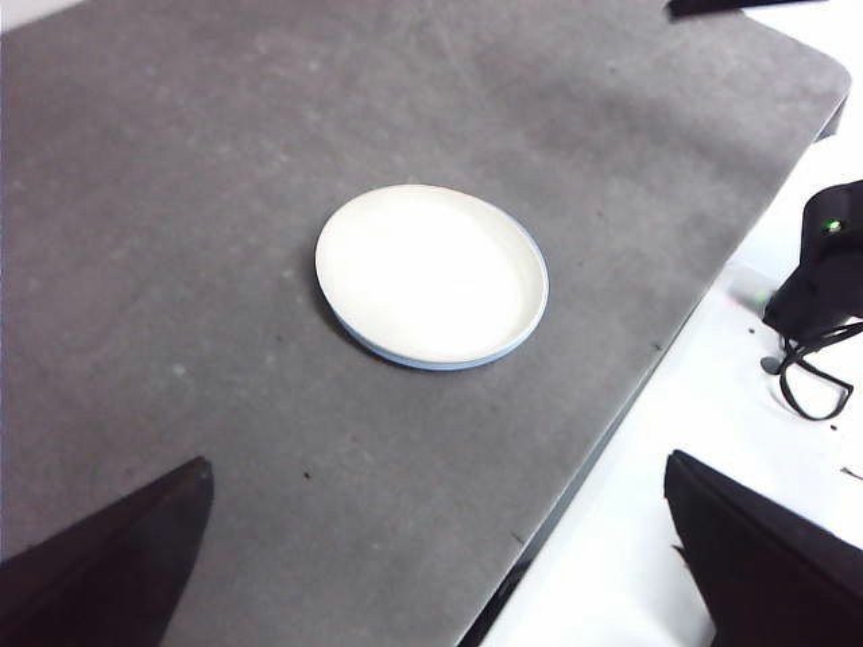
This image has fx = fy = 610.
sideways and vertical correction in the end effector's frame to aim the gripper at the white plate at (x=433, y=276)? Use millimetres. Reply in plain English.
In the end effector's frame, pointing the fingers straight at the white plate at (x=433, y=276) calls for a shift of 9 millimetres left and 84 millimetres down.
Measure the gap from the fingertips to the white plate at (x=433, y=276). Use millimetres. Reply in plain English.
The white plate at (x=433, y=276) sits 441 millimetres from the gripper's fingertips.
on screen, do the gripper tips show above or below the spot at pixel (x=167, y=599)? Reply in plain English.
In the picture, the gripper tips are above the spot at pixel (x=167, y=599).
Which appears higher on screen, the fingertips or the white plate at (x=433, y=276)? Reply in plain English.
In the picture, the white plate at (x=433, y=276) appears higher than the fingertips.
